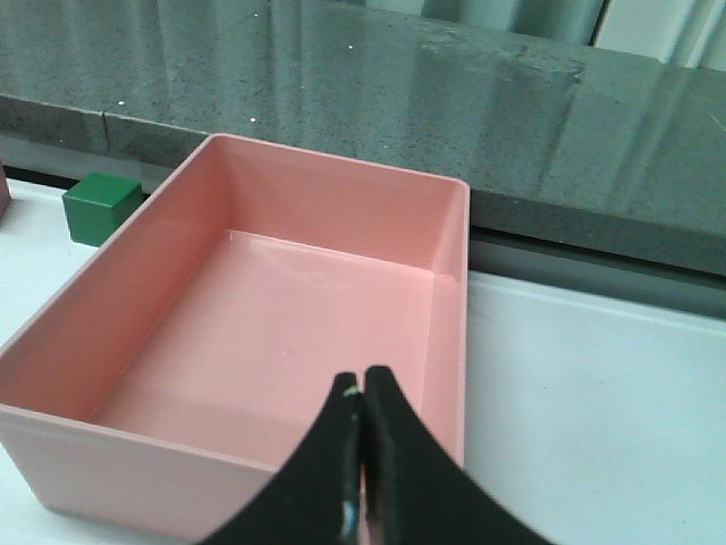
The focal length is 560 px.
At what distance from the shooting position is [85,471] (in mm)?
285

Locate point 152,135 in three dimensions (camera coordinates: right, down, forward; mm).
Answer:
(-196, -117, 534)

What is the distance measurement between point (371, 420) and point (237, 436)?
30.9 centimetres

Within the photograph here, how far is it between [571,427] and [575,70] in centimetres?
65.3

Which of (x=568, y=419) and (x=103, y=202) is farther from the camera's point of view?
(x=103, y=202)

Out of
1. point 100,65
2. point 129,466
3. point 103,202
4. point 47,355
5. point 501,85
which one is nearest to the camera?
point 129,466

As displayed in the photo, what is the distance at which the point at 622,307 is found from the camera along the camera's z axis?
0.56 metres

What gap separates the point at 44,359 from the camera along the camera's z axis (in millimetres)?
316

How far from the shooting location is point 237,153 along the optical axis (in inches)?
20.14

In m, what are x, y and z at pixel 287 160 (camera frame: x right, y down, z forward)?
(-0.065, -0.090, 0.508)

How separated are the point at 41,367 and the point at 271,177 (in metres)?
0.27

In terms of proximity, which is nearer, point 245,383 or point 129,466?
point 129,466

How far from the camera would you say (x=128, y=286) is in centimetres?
39.4

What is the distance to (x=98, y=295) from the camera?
0.36 metres

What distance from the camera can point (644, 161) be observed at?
62.0 centimetres

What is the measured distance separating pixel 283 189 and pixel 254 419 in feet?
0.74

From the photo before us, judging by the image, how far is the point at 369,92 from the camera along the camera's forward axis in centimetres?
68.2

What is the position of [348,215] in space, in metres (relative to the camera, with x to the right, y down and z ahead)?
(-0.010, -0.042, 0.531)

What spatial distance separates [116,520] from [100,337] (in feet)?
0.37

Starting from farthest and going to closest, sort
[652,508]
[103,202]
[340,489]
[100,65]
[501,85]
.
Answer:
[501,85]
[100,65]
[103,202]
[652,508]
[340,489]

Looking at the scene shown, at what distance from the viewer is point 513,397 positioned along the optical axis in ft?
1.45

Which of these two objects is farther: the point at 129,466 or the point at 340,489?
the point at 129,466

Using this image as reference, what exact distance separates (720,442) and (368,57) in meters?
0.62
